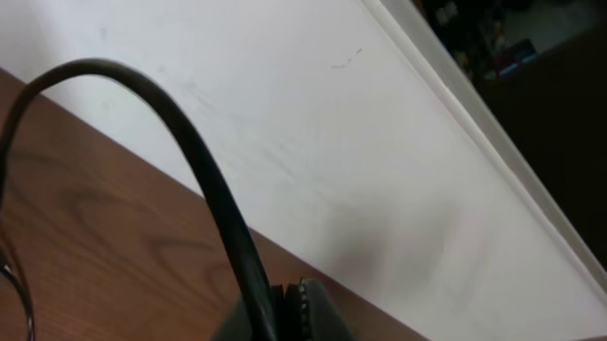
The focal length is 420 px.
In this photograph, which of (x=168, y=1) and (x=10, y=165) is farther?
(x=10, y=165)

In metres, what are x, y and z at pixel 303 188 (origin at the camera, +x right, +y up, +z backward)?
(-0.001, -0.024, -0.582)

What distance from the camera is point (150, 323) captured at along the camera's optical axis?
469mm

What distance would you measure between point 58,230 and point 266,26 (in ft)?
1.000

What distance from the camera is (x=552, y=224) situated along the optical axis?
63.0cm

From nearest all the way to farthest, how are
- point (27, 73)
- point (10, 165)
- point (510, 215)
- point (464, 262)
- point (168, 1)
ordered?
point (168, 1) < point (10, 165) < point (27, 73) < point (510, 215) < point (464, 262)

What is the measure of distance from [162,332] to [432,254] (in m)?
0.437

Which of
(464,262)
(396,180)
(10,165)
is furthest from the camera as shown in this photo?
(464,262)

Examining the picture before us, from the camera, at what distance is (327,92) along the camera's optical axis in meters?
0.455

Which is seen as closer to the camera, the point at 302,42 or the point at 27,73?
the point at 302,42

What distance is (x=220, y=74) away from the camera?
0.443 m

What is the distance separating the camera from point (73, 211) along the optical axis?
0.448 meters

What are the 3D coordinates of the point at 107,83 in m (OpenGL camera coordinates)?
(-0.222, 0.099, -0.455)

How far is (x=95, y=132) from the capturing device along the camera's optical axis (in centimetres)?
50.8

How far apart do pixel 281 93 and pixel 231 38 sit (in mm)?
84

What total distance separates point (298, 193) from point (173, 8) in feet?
0.995

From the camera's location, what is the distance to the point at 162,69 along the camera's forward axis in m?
0.440

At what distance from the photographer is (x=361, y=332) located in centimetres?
78.8

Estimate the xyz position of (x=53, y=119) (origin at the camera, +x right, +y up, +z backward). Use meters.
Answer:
(-0.294, 0.060, -0.469)

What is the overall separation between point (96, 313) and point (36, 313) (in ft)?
0.193

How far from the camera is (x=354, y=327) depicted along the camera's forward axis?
0.779m

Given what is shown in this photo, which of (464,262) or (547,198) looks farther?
(464,262)

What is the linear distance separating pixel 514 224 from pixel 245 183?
39.7 centimetres
